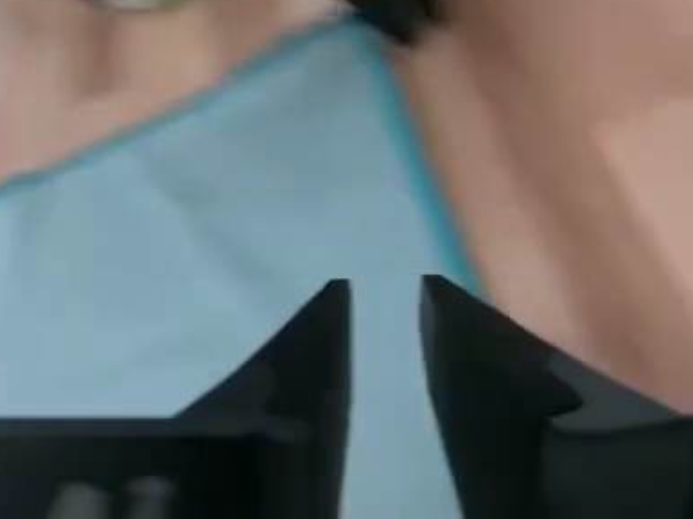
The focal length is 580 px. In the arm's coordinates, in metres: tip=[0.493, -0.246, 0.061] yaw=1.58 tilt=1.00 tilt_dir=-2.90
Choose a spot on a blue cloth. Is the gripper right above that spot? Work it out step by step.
Blue cloth: at (105, 284)
Spot straight below the gripper: (444, 396)
Gap right in the picture ≈ -0.124 m
Gap up in the picture ≈ 0.055 m
Picture right, in the arm's axes = (cos(yaw), sin(yaw)) = (cos(1.58), sin(1.58)) = (-0.009, 1.000)
Picture up, in the arm's axes = (-sin(yaw), cos(yaw)) = (-1.000, -0.009)
Move = gap right × picture right + gap up × picture up = -0.124 × (-0.009, 1.000) + 0.055 × (-1.000, -0.009) = (-0.054, -0.124) m
Target = tip + move = (0.493, -0.246) + (-0.054, -0.124) = (0.439, -0.370) m
Length of the move = √((-0.054)² + (-0.124)²) = 0.135 m
Lined up (within 0.02 m)? 0.135 ≥ 0.02, so no
